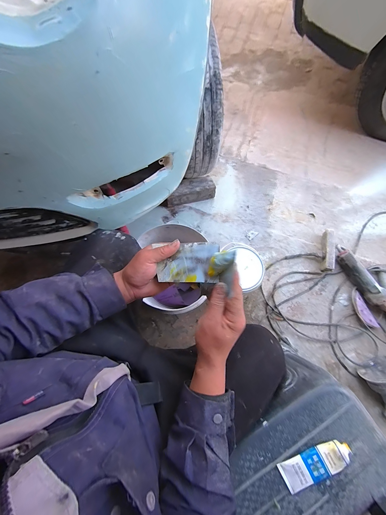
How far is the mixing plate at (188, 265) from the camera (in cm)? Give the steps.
Edge pixels: (157, 278), (216, 279)
Physical size ≈ 11.0 cm
Size in pixels = √((216 - 157)² + (279 - 278)²) = 59 px
Focal length ≈ 210 px
Distance from the camera = focal length × physical size / size in pixels = 210 × 11.0 / 59 = 39.2 cm
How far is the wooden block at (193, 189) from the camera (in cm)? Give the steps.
Edge pixels: (165, 200), (215, 190)
Physical size ≈ 22.6 cm
Size in pixels = √((215 - 165)² + (200 - 190)²) = 51 px
Distance from the camera = focal length × physical size / size in pixels = 210 × 22.6 / 51 = 93.1 cm
